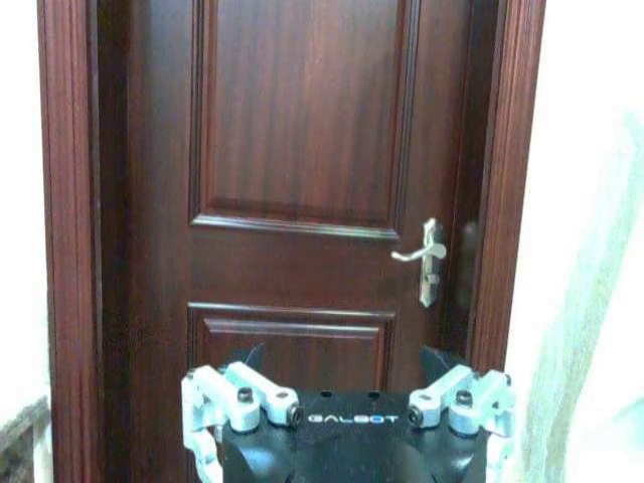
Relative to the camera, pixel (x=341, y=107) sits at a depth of 67.2 centimetres.
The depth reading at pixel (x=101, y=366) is 57.3 centimetres.
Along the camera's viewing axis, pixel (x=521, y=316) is 65.1 centimetres out.
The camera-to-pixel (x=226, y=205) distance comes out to 66.6 centimetres.
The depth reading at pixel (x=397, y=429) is 12.3 centimetres.
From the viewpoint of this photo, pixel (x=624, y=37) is 61.8 centimetres away.
